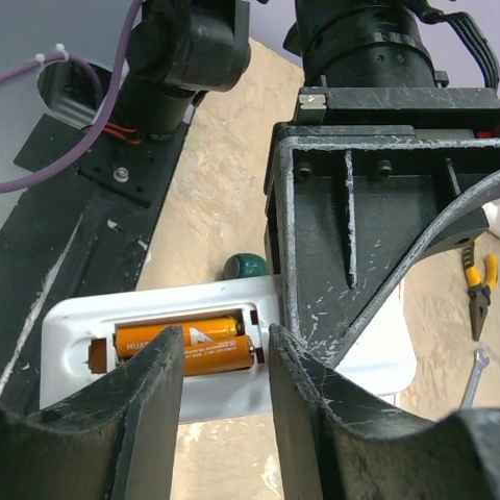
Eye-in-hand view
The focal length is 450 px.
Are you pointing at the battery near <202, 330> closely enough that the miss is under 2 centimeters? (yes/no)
yes
